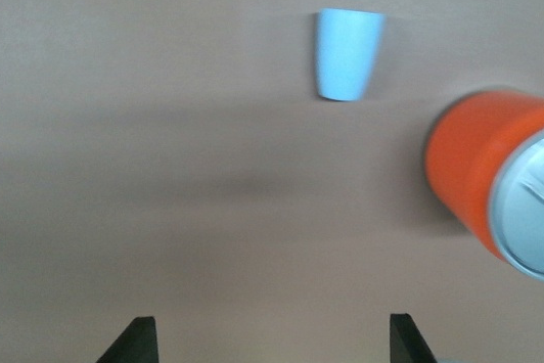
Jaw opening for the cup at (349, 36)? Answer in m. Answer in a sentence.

For the cup at (349, 36), the width is 0.072 metres.

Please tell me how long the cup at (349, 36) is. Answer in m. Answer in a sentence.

The longest visible dimension of the cup at (349, 36) is 0.109 metres.

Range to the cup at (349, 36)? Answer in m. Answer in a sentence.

From the lens, the cup at (349, 36) is about 0.463 metres away.

